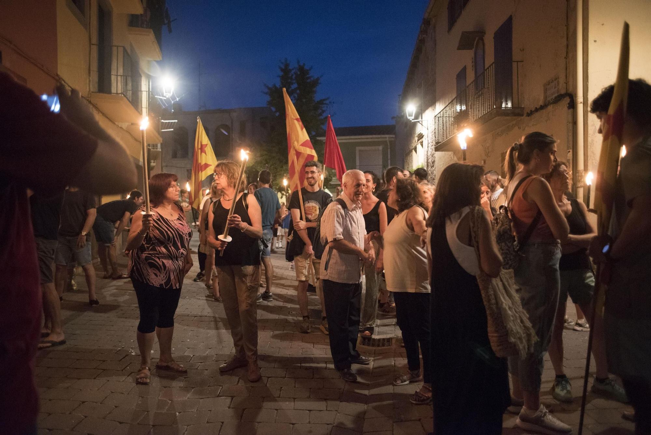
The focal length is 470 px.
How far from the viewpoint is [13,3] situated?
7.45 m

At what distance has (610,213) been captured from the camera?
7.71 feet

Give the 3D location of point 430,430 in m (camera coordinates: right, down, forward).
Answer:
(0.80, 1.61, 3.59)

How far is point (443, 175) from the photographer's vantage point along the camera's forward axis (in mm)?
3215

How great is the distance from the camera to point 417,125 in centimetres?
2748

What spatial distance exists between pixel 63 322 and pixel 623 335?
672 cm

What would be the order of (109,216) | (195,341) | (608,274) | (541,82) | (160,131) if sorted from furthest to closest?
(160,131)
(541,82)
(109,216)
(195,341)
(608,274)

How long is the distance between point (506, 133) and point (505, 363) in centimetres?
1246

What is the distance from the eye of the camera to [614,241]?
2318 millimetres

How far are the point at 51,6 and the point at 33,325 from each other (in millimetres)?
10042

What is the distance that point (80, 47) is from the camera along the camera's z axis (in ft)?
36.9

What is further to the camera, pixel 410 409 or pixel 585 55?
pixel 585 55

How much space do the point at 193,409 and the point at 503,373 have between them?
251 centimetres

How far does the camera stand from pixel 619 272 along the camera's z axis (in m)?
2.25

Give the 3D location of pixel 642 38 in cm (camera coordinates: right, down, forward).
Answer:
(704, -398, 1055)

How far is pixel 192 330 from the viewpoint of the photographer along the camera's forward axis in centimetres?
638

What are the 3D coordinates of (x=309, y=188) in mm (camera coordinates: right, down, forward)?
(-233, -427, 6988)

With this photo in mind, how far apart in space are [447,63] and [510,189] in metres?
18.3

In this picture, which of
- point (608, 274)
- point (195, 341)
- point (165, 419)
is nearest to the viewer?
point (608, 274)

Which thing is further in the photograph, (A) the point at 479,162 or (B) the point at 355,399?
(A) the point at 479,162

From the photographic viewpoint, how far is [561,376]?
404cm

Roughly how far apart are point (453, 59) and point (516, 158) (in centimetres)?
1713

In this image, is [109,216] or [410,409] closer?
[410,409]
